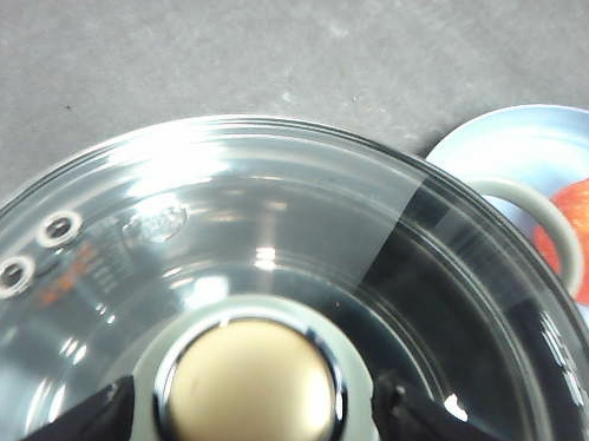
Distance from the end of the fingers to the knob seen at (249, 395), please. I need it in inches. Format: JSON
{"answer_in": 0.3}
